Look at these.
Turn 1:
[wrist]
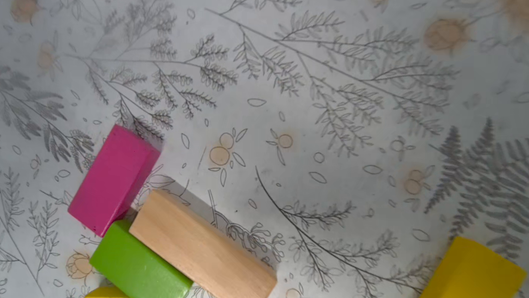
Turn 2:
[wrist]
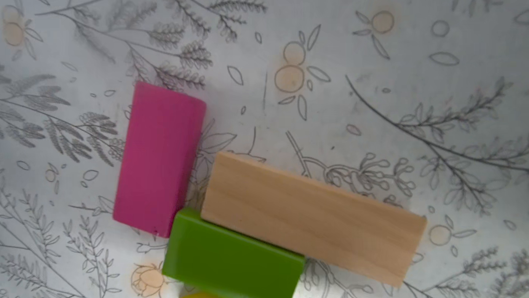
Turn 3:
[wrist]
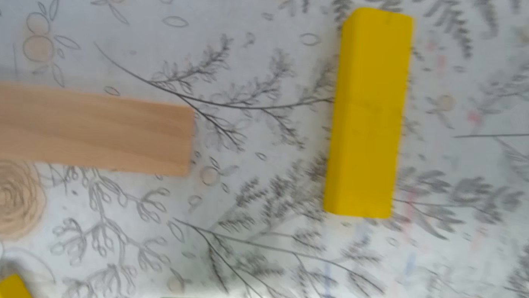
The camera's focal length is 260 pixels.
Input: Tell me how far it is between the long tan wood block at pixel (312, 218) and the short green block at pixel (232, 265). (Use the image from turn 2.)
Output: Approx. 4.0 centimetres.
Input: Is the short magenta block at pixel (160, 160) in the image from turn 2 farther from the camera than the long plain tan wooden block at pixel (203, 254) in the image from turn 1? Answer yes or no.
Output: No.
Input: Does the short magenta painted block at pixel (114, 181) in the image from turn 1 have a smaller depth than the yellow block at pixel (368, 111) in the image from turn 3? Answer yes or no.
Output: No.
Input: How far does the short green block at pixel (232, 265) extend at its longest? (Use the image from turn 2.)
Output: Approx. 6.0 centimetres.
